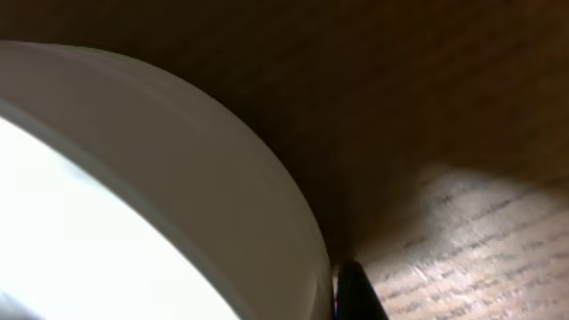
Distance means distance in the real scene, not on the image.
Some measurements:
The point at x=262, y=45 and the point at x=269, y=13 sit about 0.6 cm from each other.
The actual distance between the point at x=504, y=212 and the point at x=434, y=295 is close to 2.5 cm.
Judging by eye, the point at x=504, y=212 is 8.7 cm from the camera.
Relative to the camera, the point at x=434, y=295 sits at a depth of 9.9 cm.
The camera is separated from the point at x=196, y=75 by 9.1 cm.
